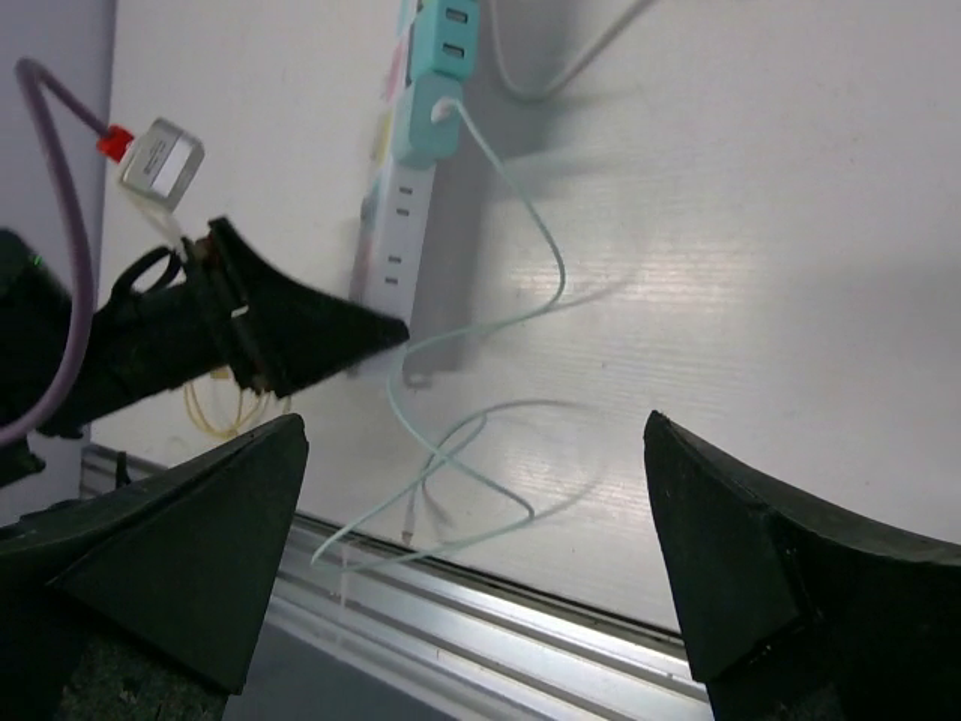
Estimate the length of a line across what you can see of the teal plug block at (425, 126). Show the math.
True span ≈ 5.2 cm
Edge pixels: (422, 169), (430, 75)
Span in pixels = √((430 − 422)² + (169 − 75)²) = 94 px
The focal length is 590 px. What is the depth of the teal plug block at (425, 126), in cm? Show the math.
Distance from the camera = focal length × true span / span in pixels = 590 × 5.2 / 94 = 32.6 cm
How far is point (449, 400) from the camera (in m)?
0.403
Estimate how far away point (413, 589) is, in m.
0.414
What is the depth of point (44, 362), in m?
0.282
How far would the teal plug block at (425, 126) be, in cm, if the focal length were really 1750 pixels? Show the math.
Distance from the camera = focal length × true span / span in pixels = 1750 × 5.2 / 94 = 96.8 cm
